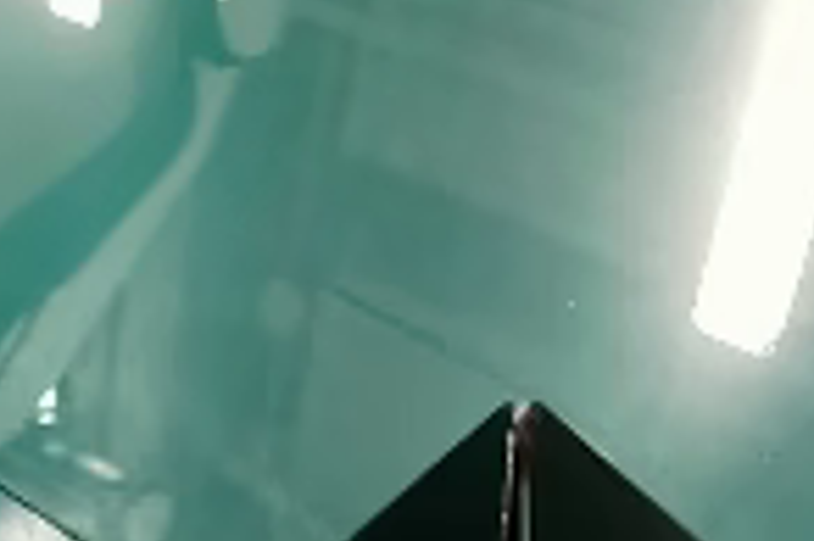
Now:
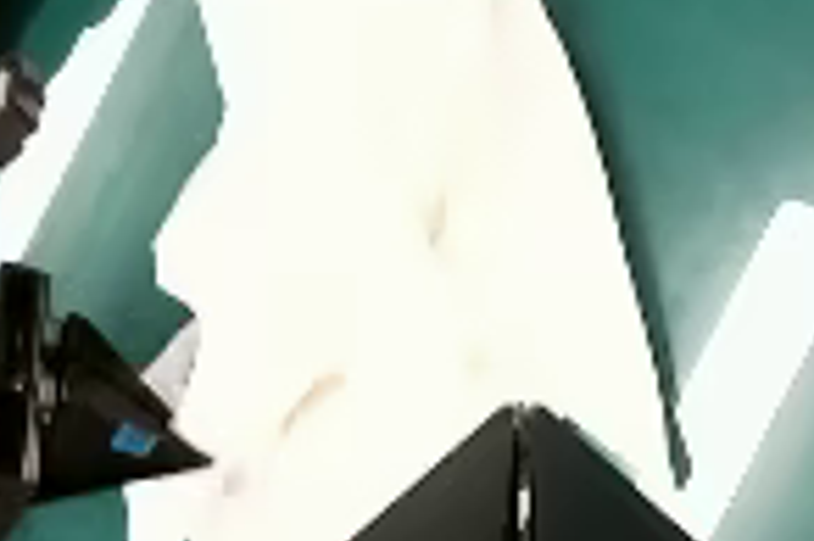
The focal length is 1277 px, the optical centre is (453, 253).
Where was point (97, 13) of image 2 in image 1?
out of view
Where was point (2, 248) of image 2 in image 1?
out of view
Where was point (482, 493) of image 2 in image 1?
on the gripper
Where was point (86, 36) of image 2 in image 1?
out of view
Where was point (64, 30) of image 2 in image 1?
out of view
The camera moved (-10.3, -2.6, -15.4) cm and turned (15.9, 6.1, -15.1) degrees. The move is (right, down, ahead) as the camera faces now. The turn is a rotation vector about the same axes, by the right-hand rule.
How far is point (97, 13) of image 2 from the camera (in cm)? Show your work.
Match in image 1: out of view, so can't triangulate
Depth by eye ≈ 70.9 cm
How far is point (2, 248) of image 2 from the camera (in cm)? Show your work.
Match in image 1: out of view, so can't triangulate
Depth by eye ≈ 71.3 cm
